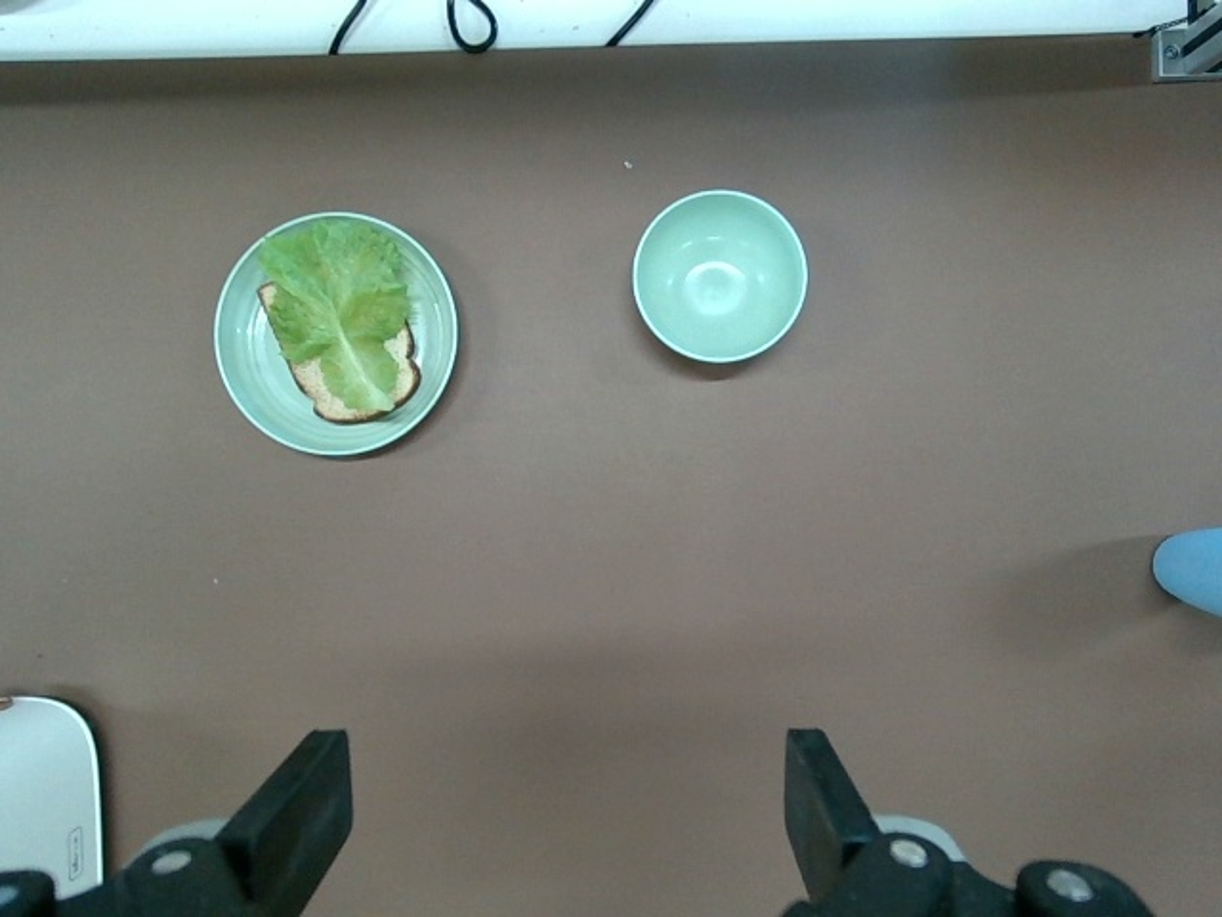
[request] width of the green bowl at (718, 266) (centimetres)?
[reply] I'd put it at 13.5 centimetres.
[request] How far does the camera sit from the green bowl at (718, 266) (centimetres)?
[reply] It's about 60.9 centimetres away.
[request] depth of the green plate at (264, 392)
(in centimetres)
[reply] I'd say 61.1 centimetres.
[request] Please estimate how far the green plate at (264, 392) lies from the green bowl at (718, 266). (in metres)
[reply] Just about 0.390 metres.
